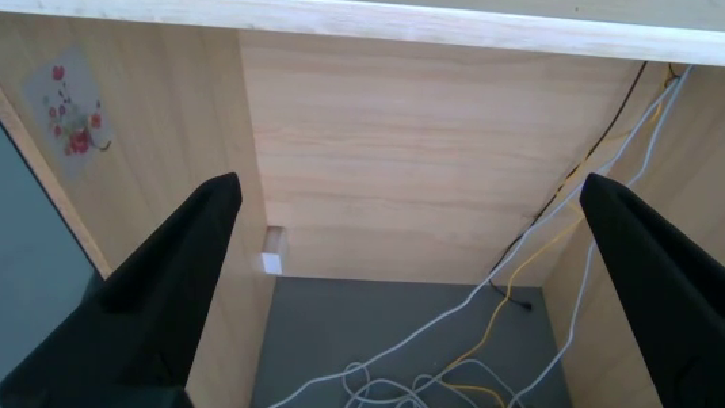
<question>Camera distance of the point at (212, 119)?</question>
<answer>24.6 in</answer>
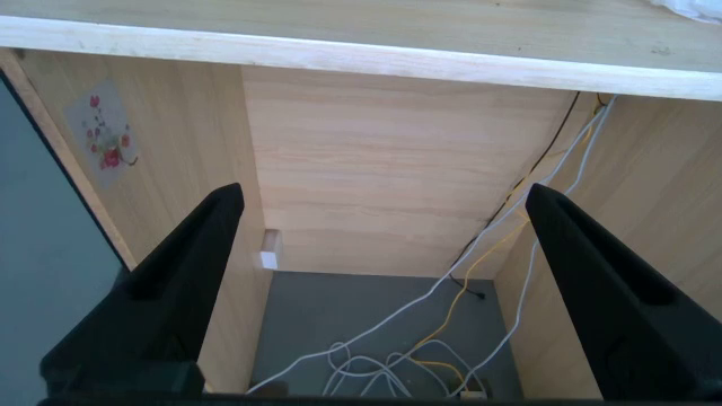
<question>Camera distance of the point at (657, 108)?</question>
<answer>24.9 in</answer>
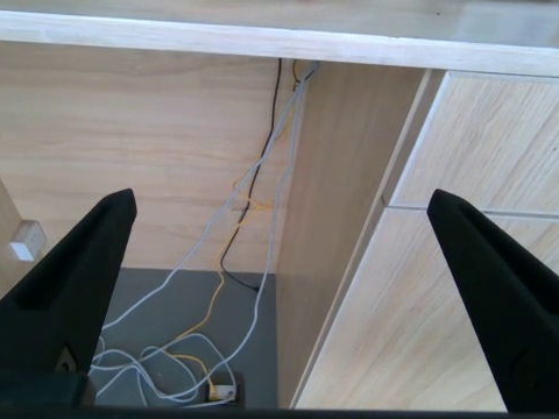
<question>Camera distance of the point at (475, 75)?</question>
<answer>11.2 in</answer>
